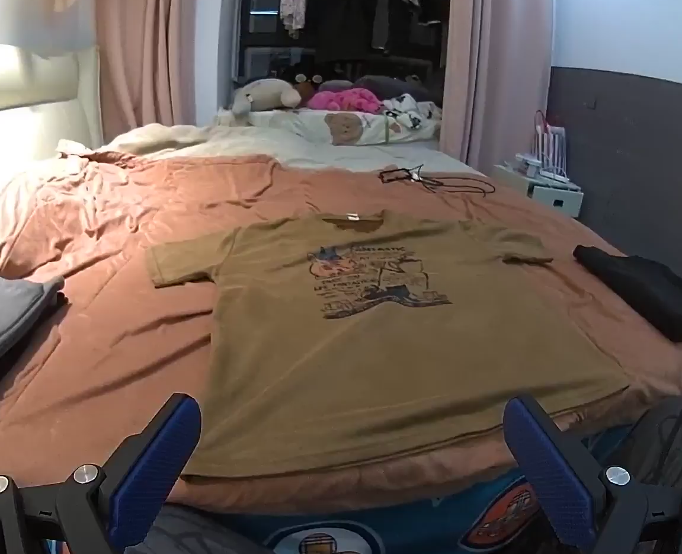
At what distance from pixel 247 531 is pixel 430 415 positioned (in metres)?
0.216

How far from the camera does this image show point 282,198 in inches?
35.81

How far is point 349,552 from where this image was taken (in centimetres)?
34.2

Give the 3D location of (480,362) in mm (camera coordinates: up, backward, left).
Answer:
(-96, -380, -157)

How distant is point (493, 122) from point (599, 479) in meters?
1.968

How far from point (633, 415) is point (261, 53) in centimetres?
272.7

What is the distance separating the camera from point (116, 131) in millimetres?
1551

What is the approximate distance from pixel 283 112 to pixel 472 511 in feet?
5.857

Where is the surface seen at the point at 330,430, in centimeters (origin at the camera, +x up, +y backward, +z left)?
(-13.3, -29.6, 0.9)

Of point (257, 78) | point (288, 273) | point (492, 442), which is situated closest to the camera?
point (492, 442)

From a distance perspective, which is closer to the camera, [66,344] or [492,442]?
[492,442]

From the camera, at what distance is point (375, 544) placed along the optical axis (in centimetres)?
34.4

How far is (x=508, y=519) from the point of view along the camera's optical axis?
1.252 feet

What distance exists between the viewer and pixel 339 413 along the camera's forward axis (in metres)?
0.313

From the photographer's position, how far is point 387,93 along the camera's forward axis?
186.1 centimetres

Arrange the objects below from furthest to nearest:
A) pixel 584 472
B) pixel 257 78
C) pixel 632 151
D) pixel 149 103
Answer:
pixel 257 78 > pixel 149 103 > pixel 632 151 > pixel 584 472

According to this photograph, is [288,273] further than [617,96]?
No

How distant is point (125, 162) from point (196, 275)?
0.734m

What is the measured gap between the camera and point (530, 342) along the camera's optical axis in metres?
0.415

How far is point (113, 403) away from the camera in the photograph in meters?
0.303

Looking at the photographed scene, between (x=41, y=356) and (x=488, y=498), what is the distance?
1.898 ft

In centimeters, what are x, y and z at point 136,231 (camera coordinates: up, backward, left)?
(10.2, -71.5, 45.4)
